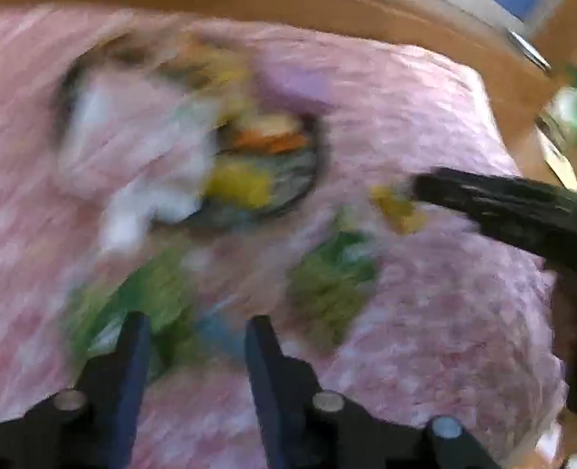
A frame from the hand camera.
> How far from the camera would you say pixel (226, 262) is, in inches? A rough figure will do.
Looks like 8 inches.
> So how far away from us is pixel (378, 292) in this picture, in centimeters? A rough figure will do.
23 centimeters or so.
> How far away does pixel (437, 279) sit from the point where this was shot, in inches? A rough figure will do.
10 inches or so.
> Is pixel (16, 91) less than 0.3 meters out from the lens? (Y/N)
Y
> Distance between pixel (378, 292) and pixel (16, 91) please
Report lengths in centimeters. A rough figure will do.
About 25 centimeters, straight-line.
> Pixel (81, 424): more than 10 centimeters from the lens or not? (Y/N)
N
